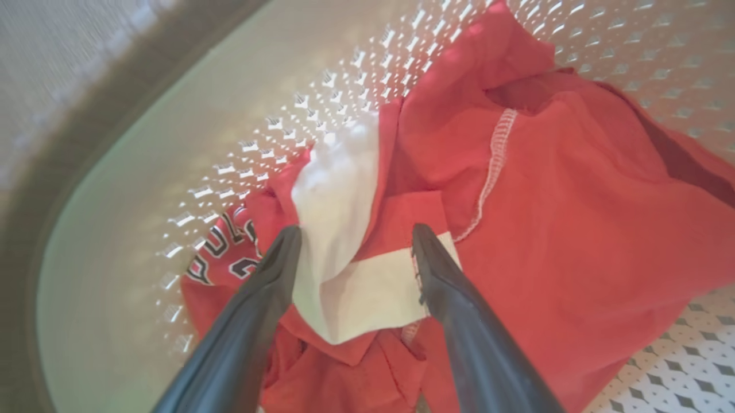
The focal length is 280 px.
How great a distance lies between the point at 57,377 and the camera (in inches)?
9.11

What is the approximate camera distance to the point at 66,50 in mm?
202

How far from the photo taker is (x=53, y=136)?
8.21 inches

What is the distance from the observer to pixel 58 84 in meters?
0.209

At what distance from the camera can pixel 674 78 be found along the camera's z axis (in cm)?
11.9

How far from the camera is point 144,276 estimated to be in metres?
0.104

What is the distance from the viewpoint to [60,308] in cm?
22.7
